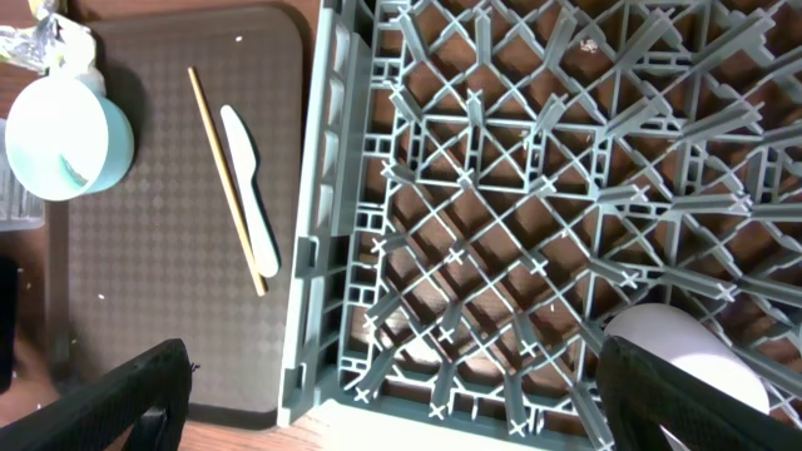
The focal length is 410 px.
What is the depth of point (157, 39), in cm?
42.5
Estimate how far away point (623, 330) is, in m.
0.286
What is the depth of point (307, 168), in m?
0.286
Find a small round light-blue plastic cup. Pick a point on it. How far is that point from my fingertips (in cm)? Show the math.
Where the fingertips would meet: at (396, 372), depth ≈ 9.5 cm
Small round light-blue plastic cup: at (68, 129), depth ≈ 42.6 cm
Forward = object depth - fingertip depth = 42.6 - 9.5 = 33.1 cm
Right of the fingertips ≈ -34.8 cm
Down from the fingertips ≈ -13.4 cm
Straight-line distance = √(forward² + right² + down²) = √(33.1² + (-34.8)² + (-13.4)²) = 49.9 cm
